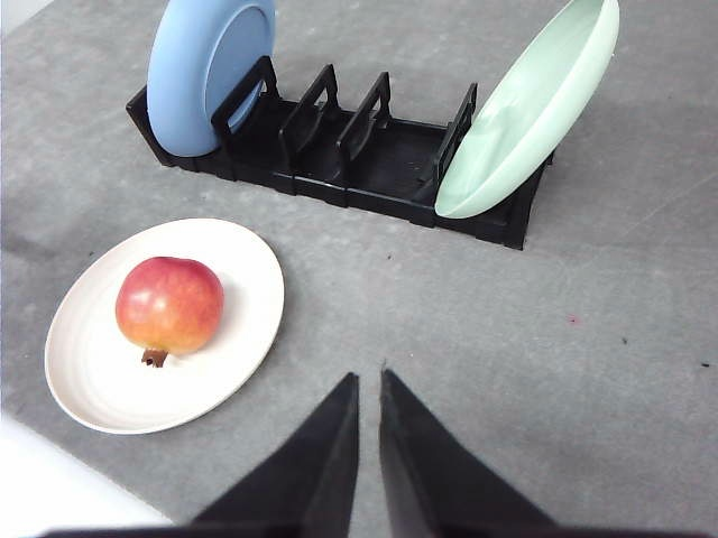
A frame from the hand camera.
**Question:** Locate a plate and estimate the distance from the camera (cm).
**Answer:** [241, 291], 45cm

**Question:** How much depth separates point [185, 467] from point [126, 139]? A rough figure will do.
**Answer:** 23cm

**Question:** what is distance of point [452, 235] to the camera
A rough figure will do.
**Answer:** 45cm

